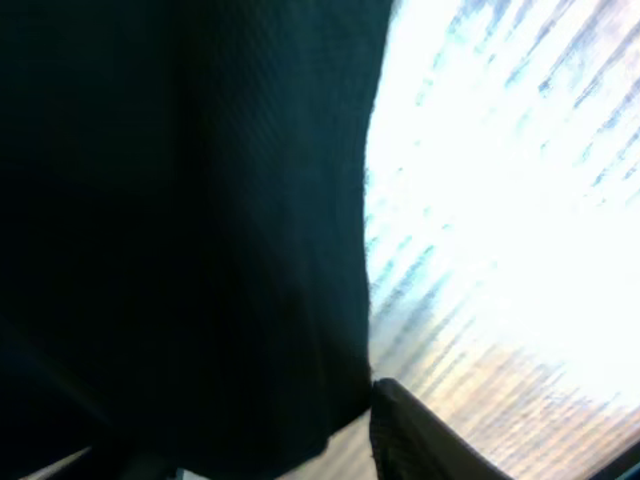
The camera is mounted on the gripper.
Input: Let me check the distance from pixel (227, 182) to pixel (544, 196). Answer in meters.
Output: It's about 0.067 meters.
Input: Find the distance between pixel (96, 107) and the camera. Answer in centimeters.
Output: It's roughly 6.1 centimeters from the lens.
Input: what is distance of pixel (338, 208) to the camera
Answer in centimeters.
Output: I'd estimate 8.0 centimeters.
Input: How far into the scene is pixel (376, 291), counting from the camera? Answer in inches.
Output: It's roughly 3.7 inches from the lens.
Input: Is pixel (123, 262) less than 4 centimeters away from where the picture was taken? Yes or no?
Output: No.
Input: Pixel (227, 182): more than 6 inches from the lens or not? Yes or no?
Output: No.
